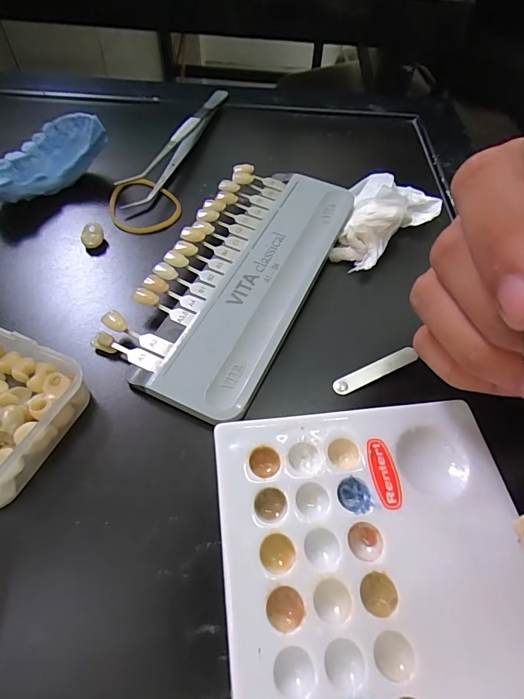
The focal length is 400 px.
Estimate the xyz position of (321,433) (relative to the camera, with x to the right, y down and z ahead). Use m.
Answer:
(0.021, 0.029, 0.137)

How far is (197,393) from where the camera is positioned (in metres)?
0.149

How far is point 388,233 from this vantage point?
19.6 cm

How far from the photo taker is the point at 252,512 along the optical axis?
122 mm

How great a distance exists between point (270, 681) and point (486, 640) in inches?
2.32

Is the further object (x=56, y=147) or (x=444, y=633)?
(x=56, y=147)

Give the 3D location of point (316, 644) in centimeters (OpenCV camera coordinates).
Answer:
(1.4, 7.8, 10.4)

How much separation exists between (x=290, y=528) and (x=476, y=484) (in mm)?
63

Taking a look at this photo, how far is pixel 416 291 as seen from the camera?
5.01 inches

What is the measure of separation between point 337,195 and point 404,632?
191 mm

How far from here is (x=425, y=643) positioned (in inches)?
4.15

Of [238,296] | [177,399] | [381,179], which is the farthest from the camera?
[381,179]

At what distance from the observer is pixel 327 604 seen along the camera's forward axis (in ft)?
0.369

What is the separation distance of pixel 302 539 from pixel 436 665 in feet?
0.147

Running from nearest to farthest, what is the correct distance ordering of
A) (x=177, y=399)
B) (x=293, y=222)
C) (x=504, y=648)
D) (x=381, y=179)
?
(x=504, y=648) < (x=177, y=399) < (x=293, y=222) < (x=381, y=179)

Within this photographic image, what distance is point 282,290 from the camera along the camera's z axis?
177 mm

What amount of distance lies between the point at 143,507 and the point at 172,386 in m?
0.043

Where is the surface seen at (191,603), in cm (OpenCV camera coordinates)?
(-2.1, 7.5, 11.7)

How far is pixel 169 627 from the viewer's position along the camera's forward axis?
11.3 centimetres

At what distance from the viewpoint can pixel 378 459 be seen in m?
0.133

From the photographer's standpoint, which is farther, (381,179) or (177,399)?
(381,179)

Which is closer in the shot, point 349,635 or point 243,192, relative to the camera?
point 349,635

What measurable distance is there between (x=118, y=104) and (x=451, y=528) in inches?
12.90
